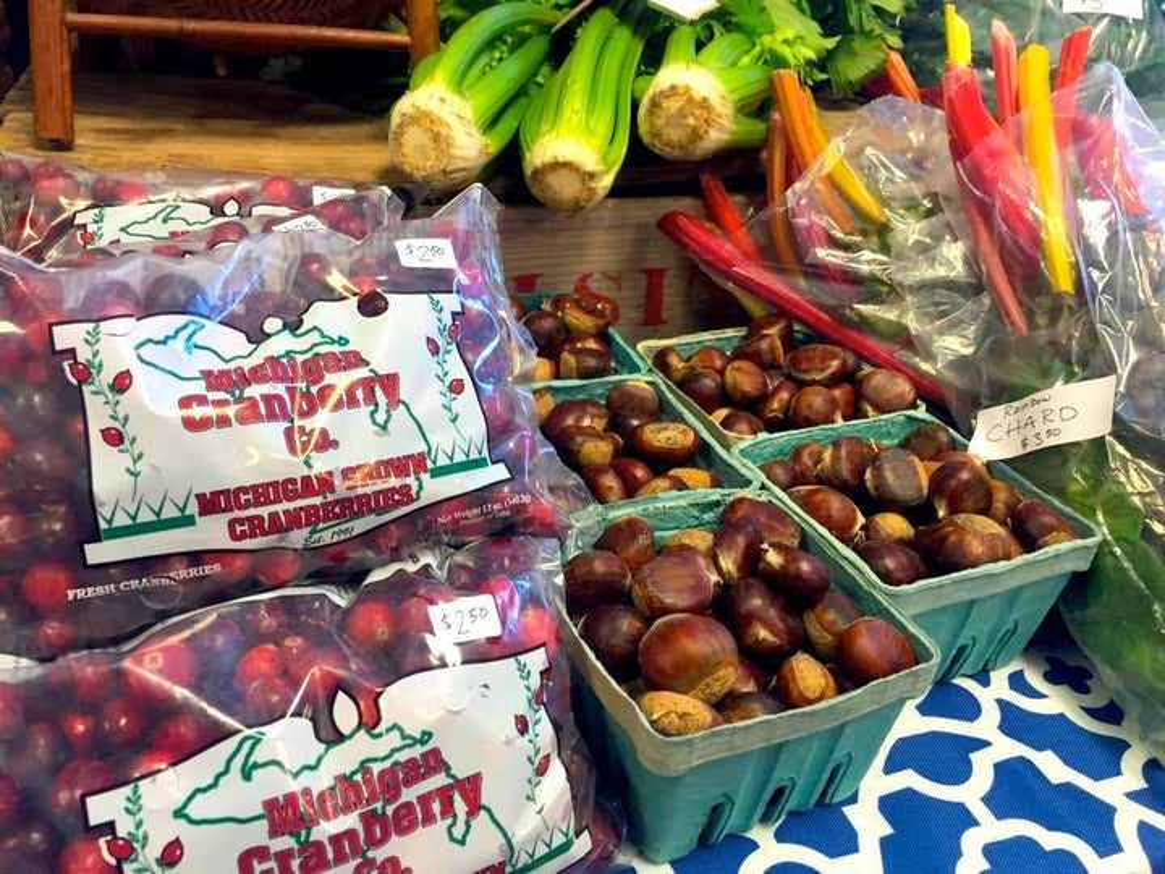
Prompt: What would you say the width of the green cardboard berry basket near x=741, y=750 is? Measure in centimetres. Format: JSON
Response: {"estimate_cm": 11.3}

Prompt: Work out which of the chestnut near x=966, y=543 and the cranberry label near x=274, y=426 is closer to the camera. Format: JSON
Response: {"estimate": "cranberry label"}

Prompt: From end to end, how long is the pile of chestnuts near x=724, y=619? Measure in centimetres. Format: JSON
Response: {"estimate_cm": 13.1}

Prompt: Let me know the length of the cranberry label near x=274, y=426. Measure in centimetres. Format: JSON
Response: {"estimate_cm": 13.2}

Prompt: How long is the chestnut near x=966, y=543, measured along its longest visible side? Measure in centimetres. Format: JSON
Response: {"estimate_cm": 4.0}

